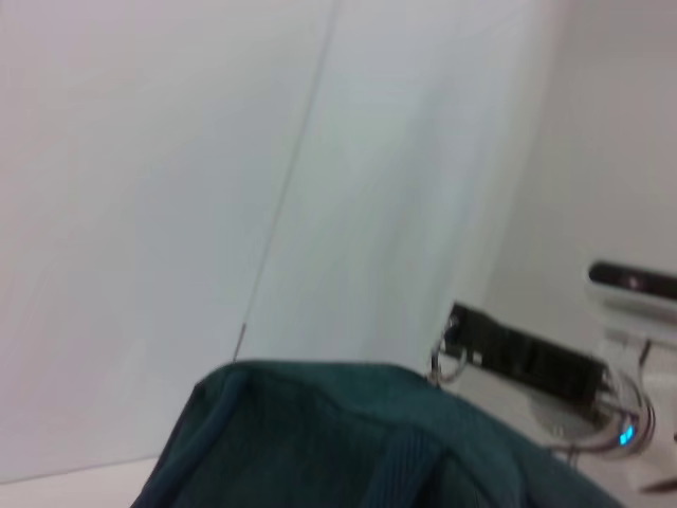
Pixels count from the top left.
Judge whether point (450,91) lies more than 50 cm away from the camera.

Yes

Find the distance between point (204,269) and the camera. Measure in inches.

About 24.8 in

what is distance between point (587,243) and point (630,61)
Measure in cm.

About 46.8 cm

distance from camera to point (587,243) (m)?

About 1.587 m

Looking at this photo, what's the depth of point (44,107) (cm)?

About 44.0 cm

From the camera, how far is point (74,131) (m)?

About 0.464 m

